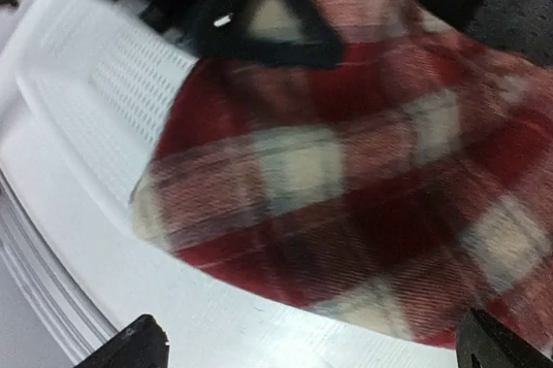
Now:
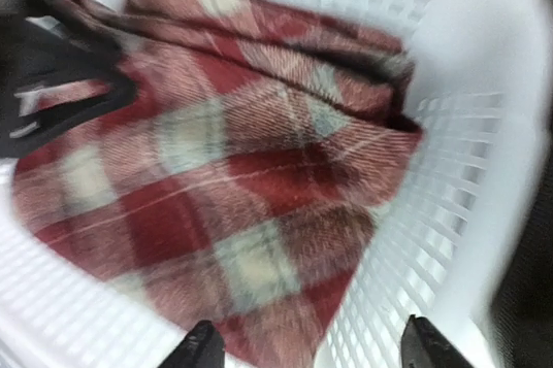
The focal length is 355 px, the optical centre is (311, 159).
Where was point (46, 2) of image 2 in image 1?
moved
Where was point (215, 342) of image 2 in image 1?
on the gripper
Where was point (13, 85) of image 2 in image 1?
moved
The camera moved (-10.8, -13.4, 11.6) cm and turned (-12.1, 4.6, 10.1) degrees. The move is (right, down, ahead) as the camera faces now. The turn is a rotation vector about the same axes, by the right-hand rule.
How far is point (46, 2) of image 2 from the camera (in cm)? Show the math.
Same point in image 1: it moved, so can't triangulate
Depth ≈ 13.3 cm
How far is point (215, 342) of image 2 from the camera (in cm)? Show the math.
Same point in image 1: it moves with the camera, so can't triangulate
Depth ≈ 9.2 cm
